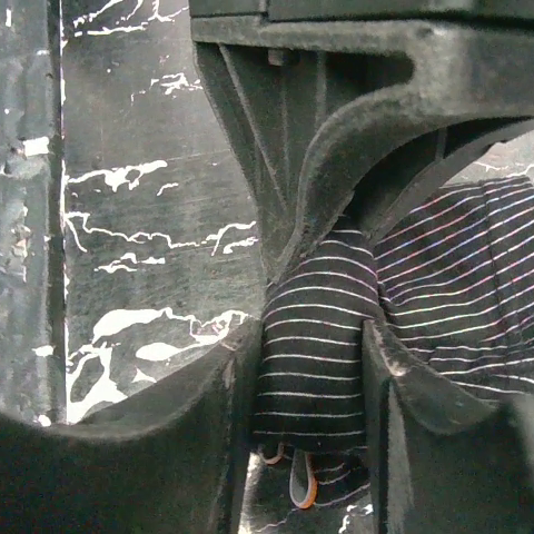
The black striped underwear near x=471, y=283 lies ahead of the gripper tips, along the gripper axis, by 23 mm.
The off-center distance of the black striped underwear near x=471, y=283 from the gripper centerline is 56 mm right.
